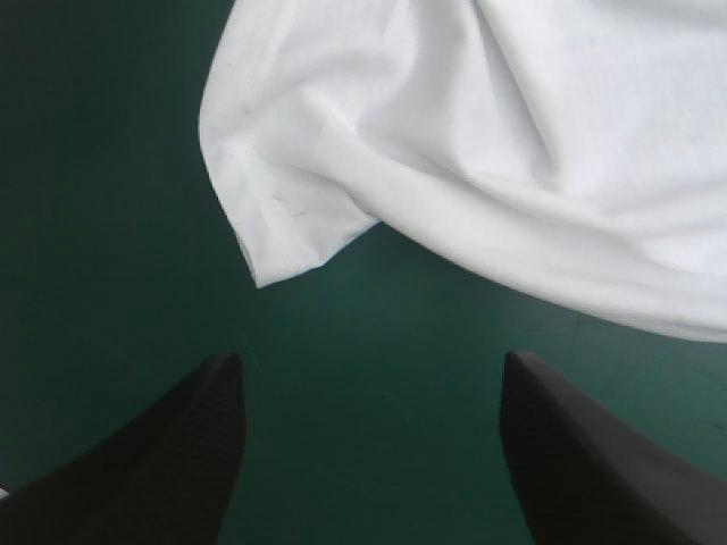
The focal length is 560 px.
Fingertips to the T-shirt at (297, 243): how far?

Around 0.116 m, I'd say.

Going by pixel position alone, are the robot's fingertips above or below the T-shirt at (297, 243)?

In the image, the robot's fingertips are below the T-shirt at (297, 243).

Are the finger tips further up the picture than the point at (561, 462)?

Yes.

